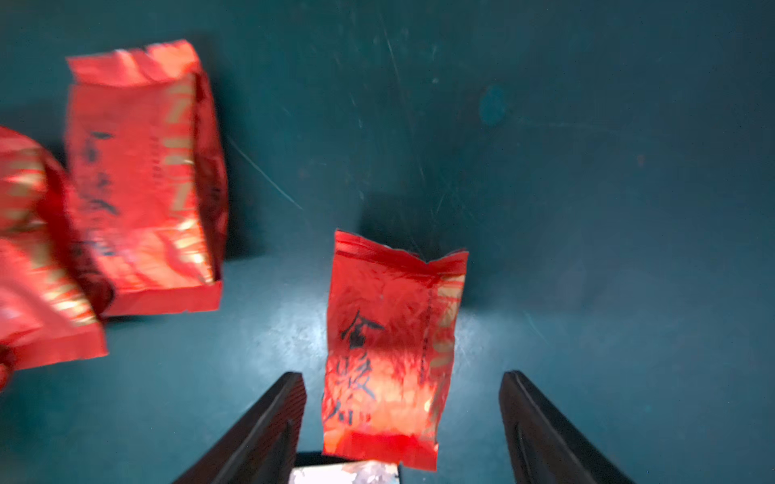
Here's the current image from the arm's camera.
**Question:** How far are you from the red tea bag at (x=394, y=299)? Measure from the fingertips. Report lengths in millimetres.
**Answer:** 30 millimetres

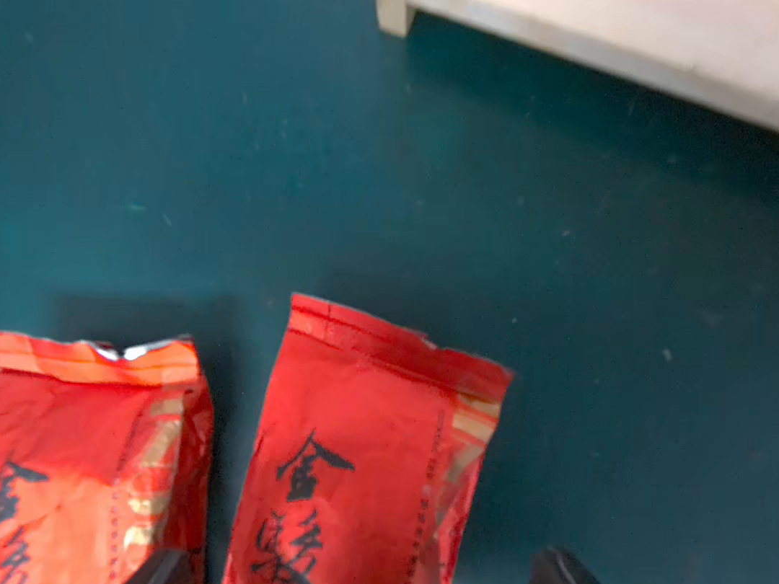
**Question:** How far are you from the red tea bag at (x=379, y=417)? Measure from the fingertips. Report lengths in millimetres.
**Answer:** 32 millimetres

